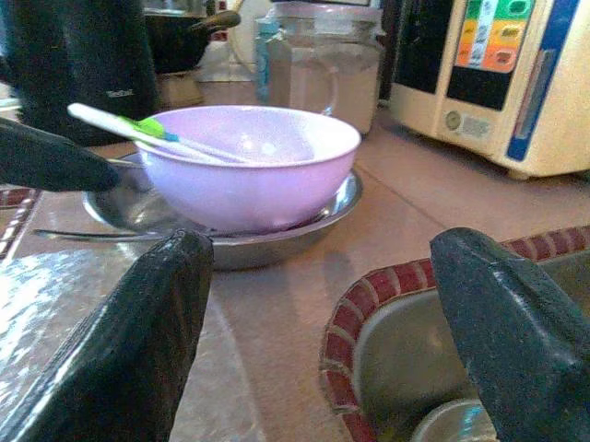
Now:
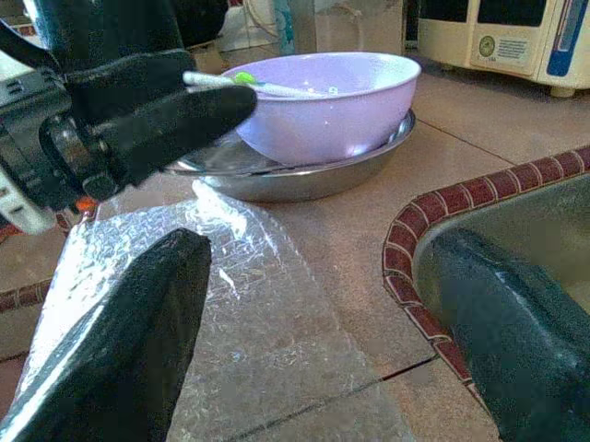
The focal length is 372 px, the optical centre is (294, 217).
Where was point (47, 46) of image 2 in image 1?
[2, 53]
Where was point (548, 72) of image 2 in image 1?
[507, 155]
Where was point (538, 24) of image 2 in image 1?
[501, 109]
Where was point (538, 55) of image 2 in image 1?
[499, 138]
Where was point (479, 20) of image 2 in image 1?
[448, 95]
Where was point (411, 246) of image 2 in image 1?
[356, 331]
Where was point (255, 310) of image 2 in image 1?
hidden
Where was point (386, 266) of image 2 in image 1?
[325, 356]
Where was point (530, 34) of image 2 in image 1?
[493, 117]
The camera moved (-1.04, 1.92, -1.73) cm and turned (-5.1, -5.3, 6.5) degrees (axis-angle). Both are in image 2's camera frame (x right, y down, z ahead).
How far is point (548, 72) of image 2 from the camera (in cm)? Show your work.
In image 1: (507, 155)
Lens distortion: small
Corrected for the turn = (507, 155) rotated by (5.1, 5.3, -6.5) degrees = (550, 88)
Shift in y = 88 − 72 = 16 px
Pixels from centre = 88 − 217 = -129 px
Depth = (focal length × move down − pixels from centre × move ahead) ÷ shift = (372 × 1.92 − (-129) × (-1.73)) ÷ 16 = (714.24 − 223.17) ÷ 16 = 491.07 ÷ 16 = 30.7 cm
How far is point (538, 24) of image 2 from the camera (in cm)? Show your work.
In image 1: (501, 109)
Lens distortion: small
Corrected for the turn = (501, 109) rotated by (5.1, 5.3, -6.5) degrees = (540, 37)
Shift in y = 37 − 24 = 13 px
Pixels from centre = 37 − 217 = -180 px
Depth = (focal length × move down − pixels from centre × move ahead) ÷ shift = (372 × 1.92 − (-180) × (-1.73)) ÷ 13 = (714.24 − 311.4) ÷ 13 = 402.84 ÷ 13 = 31.0 cm
